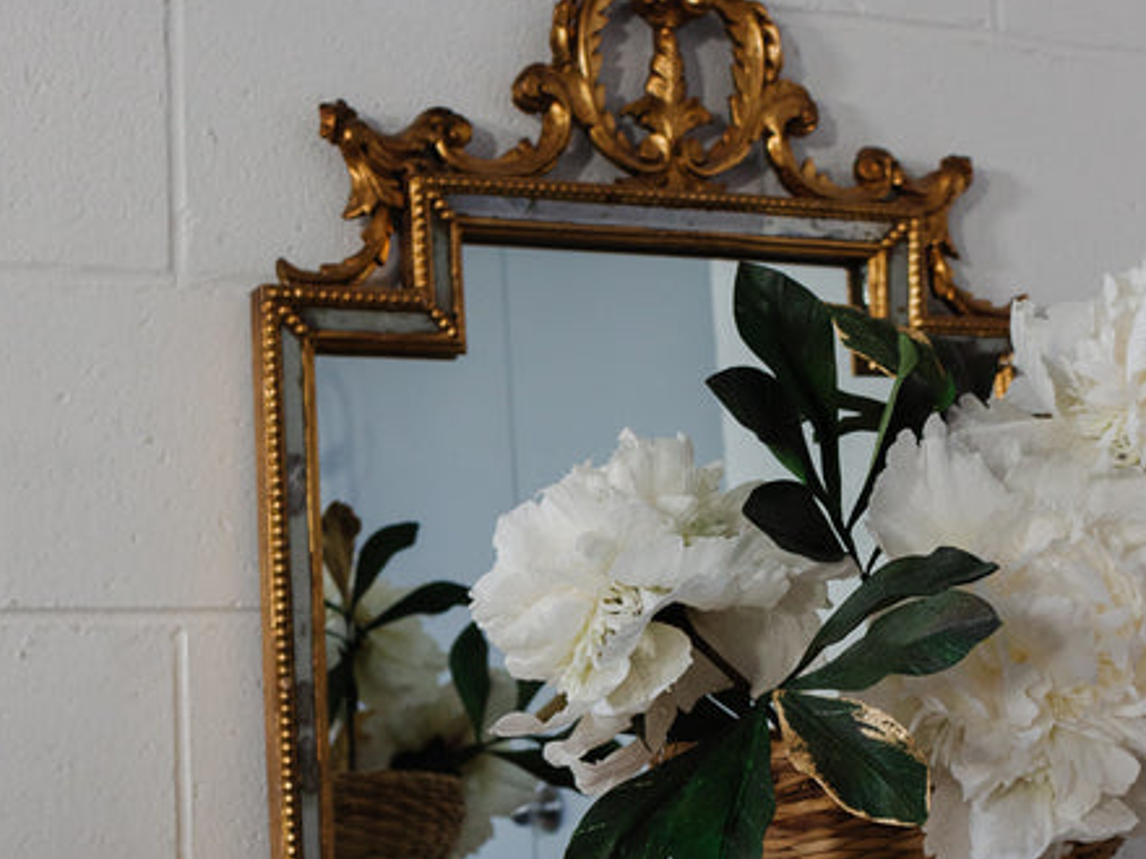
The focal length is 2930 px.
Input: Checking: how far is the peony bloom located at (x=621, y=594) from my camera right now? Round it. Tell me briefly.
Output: 1.2 meters from the camera.
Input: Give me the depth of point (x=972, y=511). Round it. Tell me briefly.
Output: It's roughly 1.2 meters from the lens.
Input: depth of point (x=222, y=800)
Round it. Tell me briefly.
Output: Looks like 1.5 meters.
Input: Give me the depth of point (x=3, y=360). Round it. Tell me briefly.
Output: It's roughly 1.5 meters from the lens.
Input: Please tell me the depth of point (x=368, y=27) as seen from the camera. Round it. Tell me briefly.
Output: It's roughly 1.5 meters from the lens.
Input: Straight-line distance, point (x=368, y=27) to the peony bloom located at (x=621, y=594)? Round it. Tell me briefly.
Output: 0.5 meters or so.
